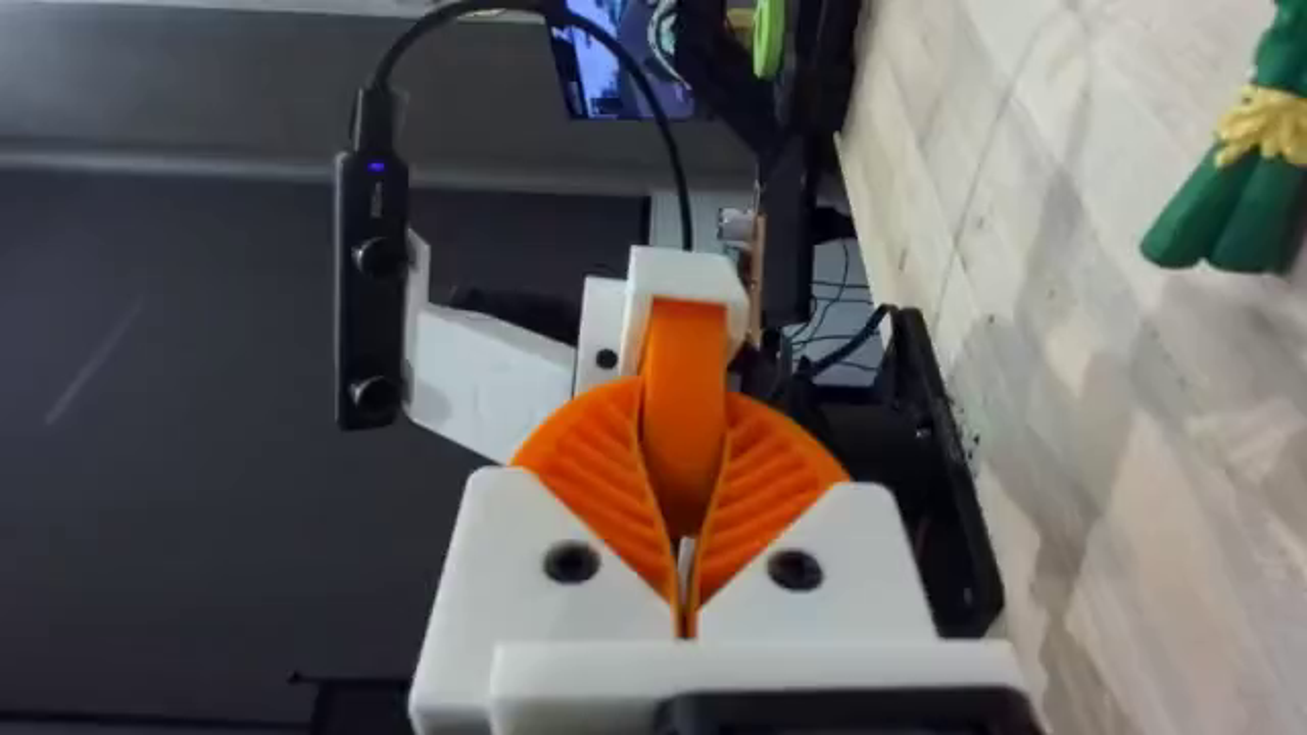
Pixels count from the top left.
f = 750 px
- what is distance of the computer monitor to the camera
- 1648 mm
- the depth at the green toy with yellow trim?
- 190 mm
